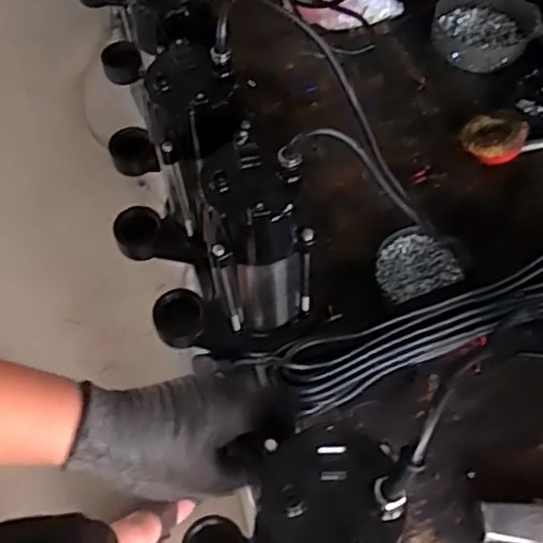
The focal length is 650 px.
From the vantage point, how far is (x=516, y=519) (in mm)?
575

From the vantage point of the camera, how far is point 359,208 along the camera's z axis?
77.8 centimetres

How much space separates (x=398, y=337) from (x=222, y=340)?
17.5 cm

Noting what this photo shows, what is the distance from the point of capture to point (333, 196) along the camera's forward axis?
2.567 feet

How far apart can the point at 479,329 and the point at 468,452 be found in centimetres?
11.8

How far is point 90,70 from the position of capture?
6.753ft

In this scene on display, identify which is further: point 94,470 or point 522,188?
point 522,188

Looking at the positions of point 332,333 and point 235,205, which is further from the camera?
point 332,333

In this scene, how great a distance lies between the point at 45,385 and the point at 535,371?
0.49m

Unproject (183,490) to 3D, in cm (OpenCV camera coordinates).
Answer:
(-5.7, 14.0, 42.4)

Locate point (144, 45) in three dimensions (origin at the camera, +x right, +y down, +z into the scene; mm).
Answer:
(-135, -241, 671)

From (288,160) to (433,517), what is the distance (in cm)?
35.2

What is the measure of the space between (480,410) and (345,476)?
31.4 cm

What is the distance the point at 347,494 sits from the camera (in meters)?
0.39

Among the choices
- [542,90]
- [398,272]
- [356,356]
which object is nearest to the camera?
[356,356]

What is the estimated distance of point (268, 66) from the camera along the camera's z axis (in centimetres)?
89.5

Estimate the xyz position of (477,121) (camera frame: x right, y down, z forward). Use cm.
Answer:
(25.7, -18.7, 80.3)

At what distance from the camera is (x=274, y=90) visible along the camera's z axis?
2.855ft

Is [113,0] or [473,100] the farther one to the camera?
[113,0]

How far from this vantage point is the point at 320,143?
2.707 ft

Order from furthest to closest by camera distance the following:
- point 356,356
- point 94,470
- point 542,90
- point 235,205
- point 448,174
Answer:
point 542,90
point 448,174
point 356,356
point 235,205
point 94,470

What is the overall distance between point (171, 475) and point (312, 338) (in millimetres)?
258

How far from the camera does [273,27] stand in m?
0.91
